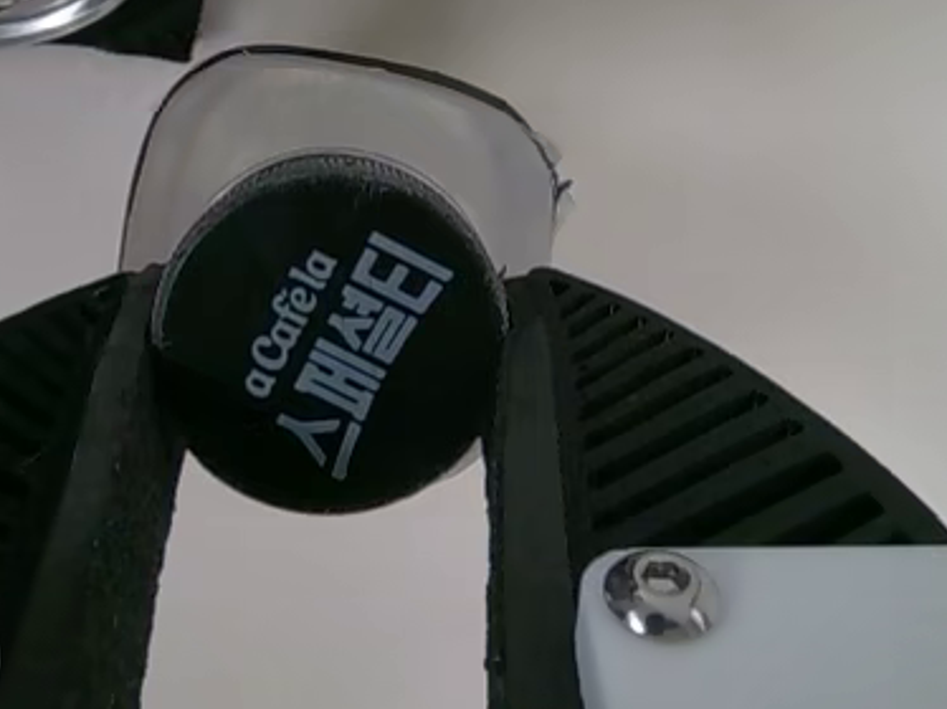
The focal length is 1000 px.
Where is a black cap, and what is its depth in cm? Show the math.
Location: (330, 320)
Edge pixels: (153, 331), (502, 331)
Size in the image = 502 - 153 = 349 px
Actual size: about 3.8 cm
Distance = focal length * actual size / size in the image = 1000 * 3.8 / 349 = 10.9 cm
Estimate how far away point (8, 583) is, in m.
0.072
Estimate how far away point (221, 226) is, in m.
0.104
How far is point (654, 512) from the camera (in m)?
0.079
